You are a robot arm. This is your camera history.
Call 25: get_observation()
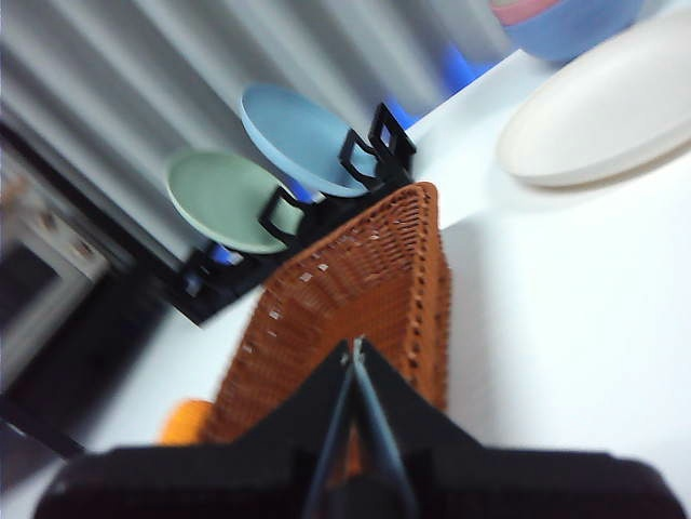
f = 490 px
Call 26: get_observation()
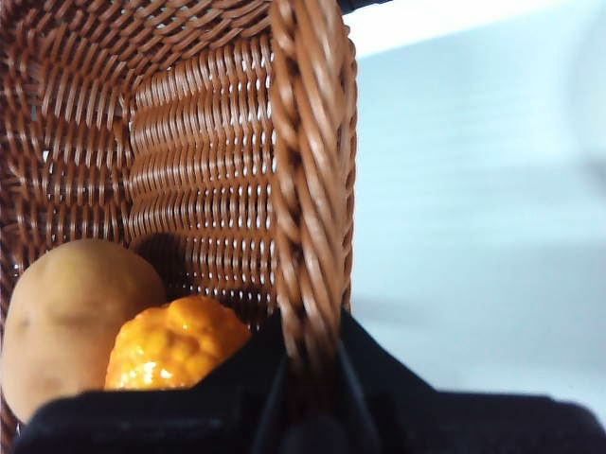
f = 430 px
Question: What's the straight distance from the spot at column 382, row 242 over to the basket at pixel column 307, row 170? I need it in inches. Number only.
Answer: 8.4

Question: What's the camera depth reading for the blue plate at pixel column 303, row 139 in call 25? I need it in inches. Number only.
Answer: 25.2

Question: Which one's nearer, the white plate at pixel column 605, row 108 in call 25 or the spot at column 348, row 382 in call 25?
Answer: spot at column 348, row 382 in call 25

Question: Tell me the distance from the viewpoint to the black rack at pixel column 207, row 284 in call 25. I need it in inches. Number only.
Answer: 28.5

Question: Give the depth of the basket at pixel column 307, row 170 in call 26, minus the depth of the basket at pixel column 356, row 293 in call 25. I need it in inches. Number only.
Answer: -13.7

